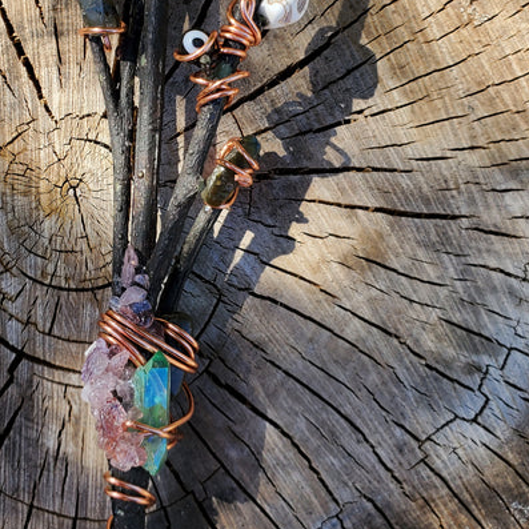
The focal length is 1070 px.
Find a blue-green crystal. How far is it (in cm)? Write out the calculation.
Pixel: (153, 405)
Opposite edges: (153, 355), (155, 475)
Size in the image = sqrt((155 - 153)^2 + (475 - 355)^2) = 120 px
Physical size: about 2.8 cm
Distance from the camera = focal length * physical size / size in the image = 1070 * 2.8 / 120 = 25.0 cm
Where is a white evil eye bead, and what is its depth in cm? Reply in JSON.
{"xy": [284, 3], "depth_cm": 25.1}
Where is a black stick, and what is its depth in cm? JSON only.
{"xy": [212, 112], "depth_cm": 25.9}
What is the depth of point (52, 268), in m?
0.280
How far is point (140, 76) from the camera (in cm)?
26.7
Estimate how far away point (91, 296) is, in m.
0.281
